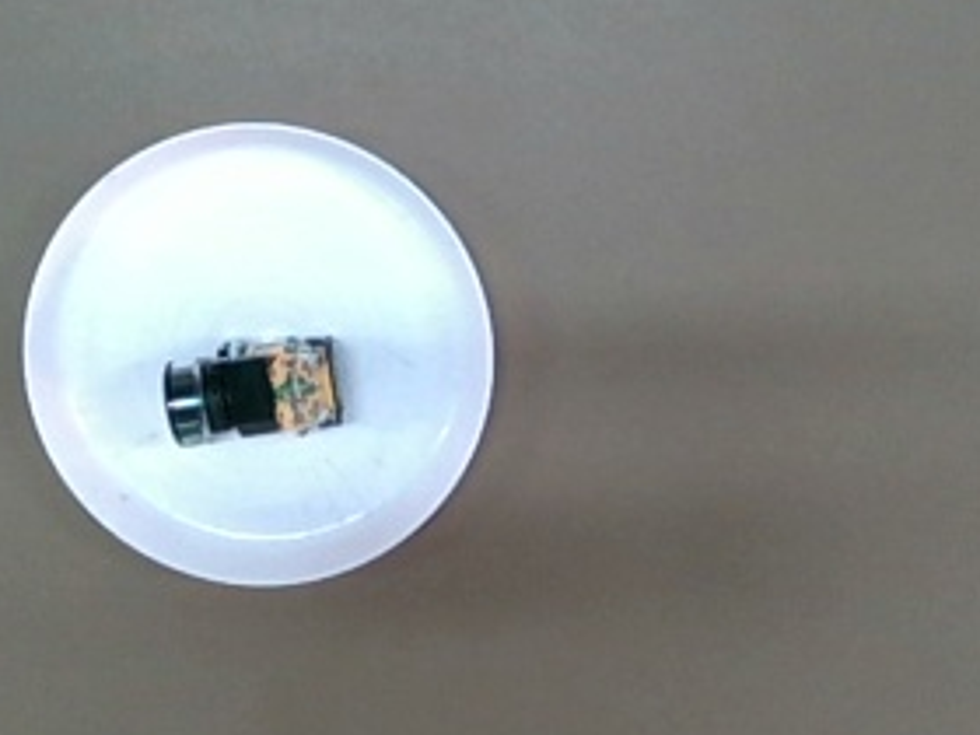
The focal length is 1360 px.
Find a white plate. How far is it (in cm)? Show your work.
Pixel: (232, 232)
Edge pixels: (26, 355), (491, 355)
Apparent size = 491 - 26 = 465 px
True size ≈ 18.5 cm
Distance from the camera = focal length · true size / apparent size = 1360 · 18.5 / 465 = 54.1 cm
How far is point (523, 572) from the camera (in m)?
0.57
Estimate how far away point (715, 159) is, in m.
0.54
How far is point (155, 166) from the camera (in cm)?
53.0
